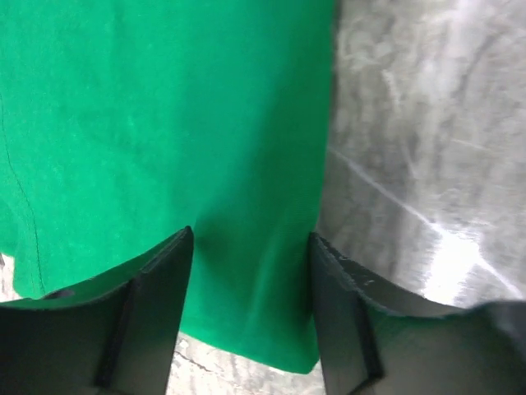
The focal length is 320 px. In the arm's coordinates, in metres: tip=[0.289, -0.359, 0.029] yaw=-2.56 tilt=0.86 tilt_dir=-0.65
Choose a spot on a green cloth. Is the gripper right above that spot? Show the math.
Green cloth: pixel (158, 117)
Going straight down, the gripper lands at: (249, 237)
Offset right in the image ≈ -0.046 m
Offset up in the image ≈ 0.055 m
Image right, in the arm's axes = (cos(yaw), sin(yaw)) = (cos(-2.56), sin(-2.56)) = (-0.836, -0.549)
Image up, in the arm's axes = (-sin(yaw), cos(yaw)) = (0.549, -0.836)
Move = offset right · image right + offset up · image up = -0.046 · (-0.836, -0.549) + 0.055 · (0.549, -0.836) = (0.069, -0.021) m
Target = tip + move = (0.289, -0.359) + (0.069, -0.021) = (0.358, -0.380) m
Distance to move = √(0.069² + (-0.021)²) = 0.072 m
Lined up (within 0.02 m)? 0.072 ≥ 0.02, so no
